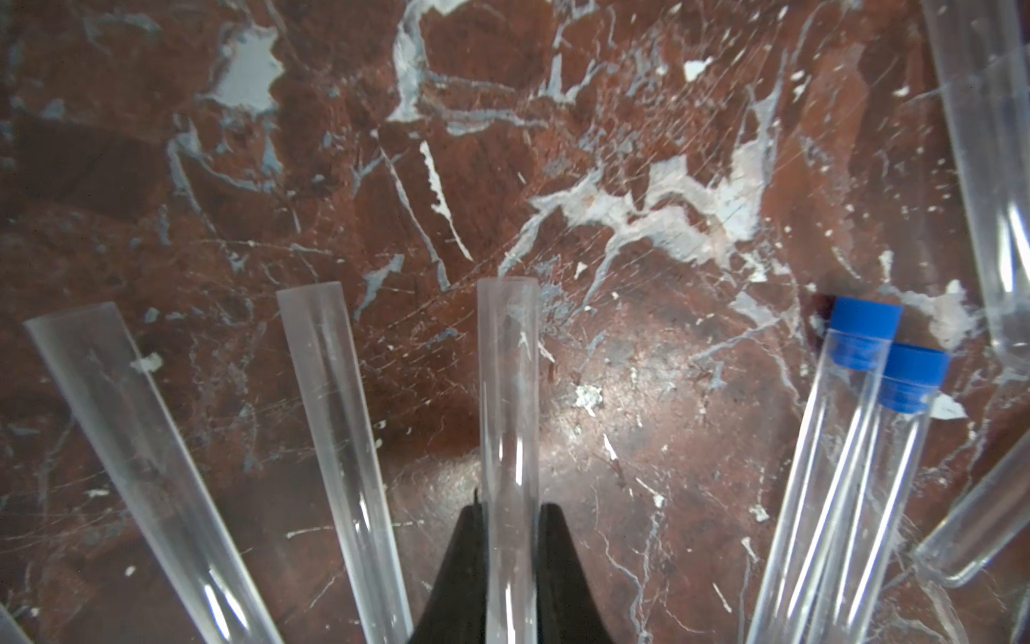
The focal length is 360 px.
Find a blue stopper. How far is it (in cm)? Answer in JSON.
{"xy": [867, 320], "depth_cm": 11.0}
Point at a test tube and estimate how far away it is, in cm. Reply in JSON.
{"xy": [83, 341], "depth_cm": 9.6}
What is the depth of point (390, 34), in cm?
9.2
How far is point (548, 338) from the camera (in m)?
0.112
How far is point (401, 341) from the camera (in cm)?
10.7
